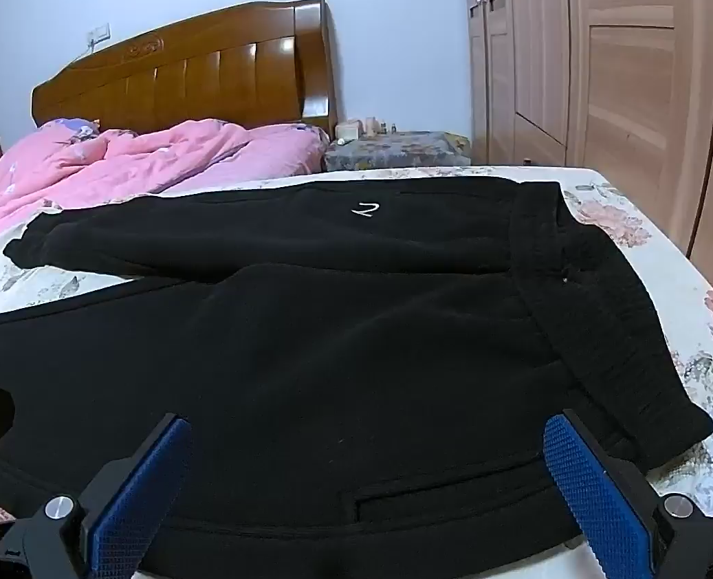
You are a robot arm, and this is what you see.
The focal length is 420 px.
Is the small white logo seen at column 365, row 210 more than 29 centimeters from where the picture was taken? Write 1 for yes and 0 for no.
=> 1
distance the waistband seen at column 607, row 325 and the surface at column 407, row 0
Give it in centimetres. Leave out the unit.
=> 182.8
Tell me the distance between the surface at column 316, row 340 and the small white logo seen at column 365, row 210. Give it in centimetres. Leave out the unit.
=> 21.3
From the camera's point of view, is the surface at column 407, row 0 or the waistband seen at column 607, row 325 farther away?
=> surface at column 407, row 0
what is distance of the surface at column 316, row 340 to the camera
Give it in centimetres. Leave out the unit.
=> 27.6
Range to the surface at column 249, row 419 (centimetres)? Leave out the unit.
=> 23.0
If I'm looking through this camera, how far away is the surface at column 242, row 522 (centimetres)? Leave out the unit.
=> 17.7
